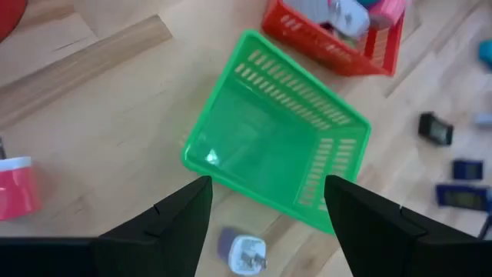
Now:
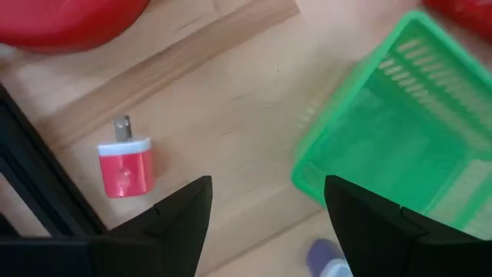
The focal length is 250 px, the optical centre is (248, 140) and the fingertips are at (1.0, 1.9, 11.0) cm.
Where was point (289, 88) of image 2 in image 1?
[173, 99]
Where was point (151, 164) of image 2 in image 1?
[36, 183]
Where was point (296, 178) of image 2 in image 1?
[186, 161]
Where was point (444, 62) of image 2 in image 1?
[279, 65]
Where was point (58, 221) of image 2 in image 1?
out of view
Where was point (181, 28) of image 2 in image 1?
[59, 49]
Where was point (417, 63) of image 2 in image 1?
[263, 67]
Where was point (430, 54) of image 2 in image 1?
[269, 60]
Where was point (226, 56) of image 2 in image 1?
[109, 74]
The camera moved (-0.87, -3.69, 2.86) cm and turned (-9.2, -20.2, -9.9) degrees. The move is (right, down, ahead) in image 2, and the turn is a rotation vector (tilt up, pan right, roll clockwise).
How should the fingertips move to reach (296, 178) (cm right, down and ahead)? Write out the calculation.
In image 1: (186, 161)
Lens distortion: small
With the camera's turn undone = (186, 161) rotated by (9.2, 20.2, 9.9) degrees = (276, 117)
Shift in y = 117 - 178 = -61 px
Pixels from centre = 117 - 140 = -23 px
Depth = (focal length * move down - pixels from centre * move ahead) / shift = (250 * (-3.69) - (-23) * 2.86) / (-61) = (-922.5 - (-65.78)) / (-61) = -856.72 / (-61) = 14.0 cm
Right of the camera = (x - centre x) * depth / focal length = (296 - 248) * 14.0 / 250 = 2.7 cm
Down from the camera = (y - centre y) * depth / focal length = (178 - 140) * 14.0 / 250 = 2.1 cm
From the fingertips = (right, down, depth) - fingertips = (2.7, 2.1, 14.0) - (1.0, 1.9, 11.0) = (1.7, 0.2, 3.0) cm
Between the fingers? no
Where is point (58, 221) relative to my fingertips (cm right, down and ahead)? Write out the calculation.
In image 1: out of view, so can't triangulate
Estimated depth ~ 17.1 cm
Right of the camera ~ -13.2 cm
Down from the camera ~ 5.6 cm
From the fingertips = (right, down, depth) - fingertips = (-13.2, 5.6, 17.1) - (1.0, 1.9, 11.0) = (-14.2, 3.7, 6.1) cm
Between the fingers? no
